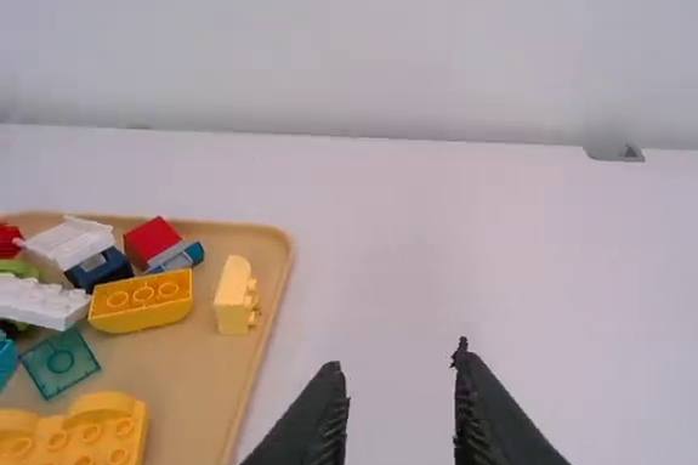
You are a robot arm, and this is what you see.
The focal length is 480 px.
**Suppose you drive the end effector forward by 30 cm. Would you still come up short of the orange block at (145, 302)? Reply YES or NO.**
NO

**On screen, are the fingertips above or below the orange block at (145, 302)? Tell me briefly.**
The fingertips appear below the orange block at (145, 302) in the picture.

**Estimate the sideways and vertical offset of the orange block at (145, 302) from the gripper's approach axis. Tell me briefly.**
Move 17.5 cm to the left and 12.8 cm down.

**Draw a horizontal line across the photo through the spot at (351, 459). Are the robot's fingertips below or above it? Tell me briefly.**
The robot's fingertips appear above the spot at (351, 459) in the photo.

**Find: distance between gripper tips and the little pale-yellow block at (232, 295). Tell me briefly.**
I'd put it at 25.0 cm.

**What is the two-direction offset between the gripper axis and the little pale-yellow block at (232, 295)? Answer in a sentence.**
It's 11.2 cm to the left and 11.8 cm down in the gripper's frame.

